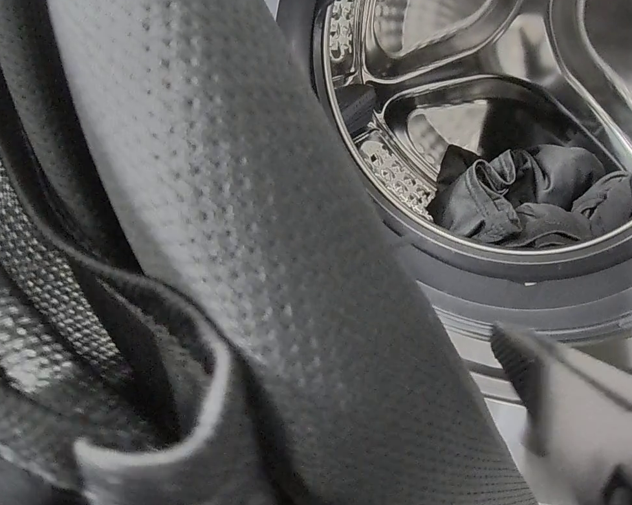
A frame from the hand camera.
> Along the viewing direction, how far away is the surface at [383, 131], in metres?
Its depth is about 0.496 metres.
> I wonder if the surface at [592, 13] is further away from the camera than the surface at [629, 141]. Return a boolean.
false
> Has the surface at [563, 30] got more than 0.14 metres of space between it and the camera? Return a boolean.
true
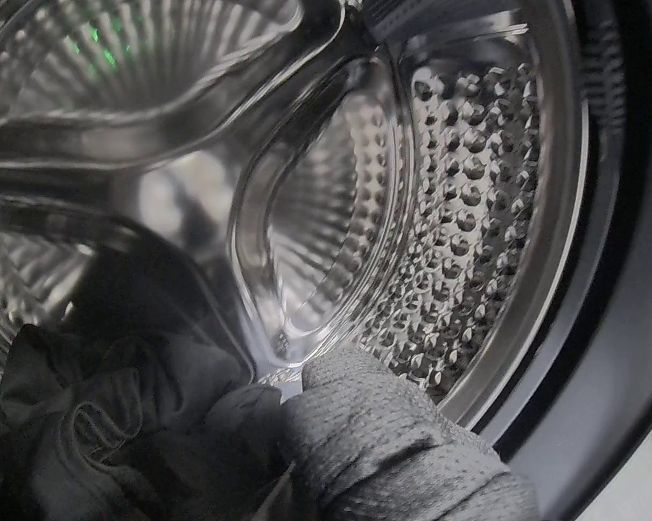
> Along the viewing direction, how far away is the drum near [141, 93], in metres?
Its depth is about 0.171 metres.
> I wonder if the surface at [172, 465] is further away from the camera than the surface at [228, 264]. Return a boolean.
false
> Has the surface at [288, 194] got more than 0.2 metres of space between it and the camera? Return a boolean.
true
